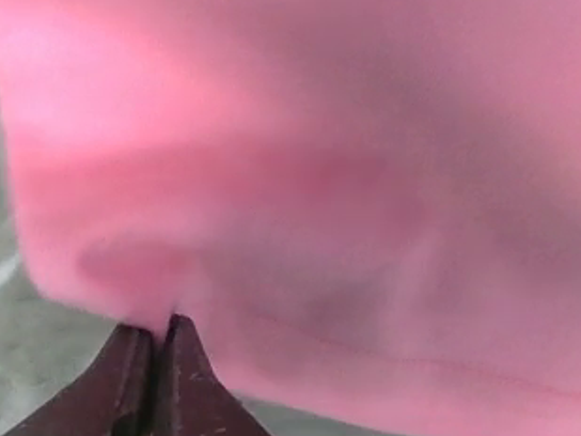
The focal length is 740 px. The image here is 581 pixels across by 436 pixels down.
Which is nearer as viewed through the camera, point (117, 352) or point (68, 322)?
point (117, 352)

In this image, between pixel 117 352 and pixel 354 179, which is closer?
pixel 117 352

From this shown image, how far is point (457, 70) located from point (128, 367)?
0.08 metres

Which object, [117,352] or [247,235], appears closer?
[117,352]

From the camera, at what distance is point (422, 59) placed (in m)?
0.14

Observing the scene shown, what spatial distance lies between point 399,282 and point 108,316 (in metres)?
0.07

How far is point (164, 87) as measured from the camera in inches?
5.33

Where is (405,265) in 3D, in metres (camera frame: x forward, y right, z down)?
(0.160, 0.024, 0.010)

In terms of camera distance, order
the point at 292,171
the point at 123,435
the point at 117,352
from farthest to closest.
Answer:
the point at 292,171
the point at 117,352
the point at 123,435

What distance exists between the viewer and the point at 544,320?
16.9cm

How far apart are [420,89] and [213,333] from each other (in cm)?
6.9

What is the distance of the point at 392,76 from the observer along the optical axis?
0.454 feet

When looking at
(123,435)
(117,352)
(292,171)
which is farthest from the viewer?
(292,171)

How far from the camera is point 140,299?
0.16 metres

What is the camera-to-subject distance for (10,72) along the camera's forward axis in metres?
0.13

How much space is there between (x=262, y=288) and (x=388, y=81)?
0.05 m

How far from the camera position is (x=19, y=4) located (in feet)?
0.41

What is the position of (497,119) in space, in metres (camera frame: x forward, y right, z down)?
(0.143, 0.038, -0.018)

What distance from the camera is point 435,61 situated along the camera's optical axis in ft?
0.45

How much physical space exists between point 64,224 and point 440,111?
0.255 feet

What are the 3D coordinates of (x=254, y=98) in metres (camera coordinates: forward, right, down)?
(0.139, -0.007, -0.022)

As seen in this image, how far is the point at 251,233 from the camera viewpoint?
0.15m
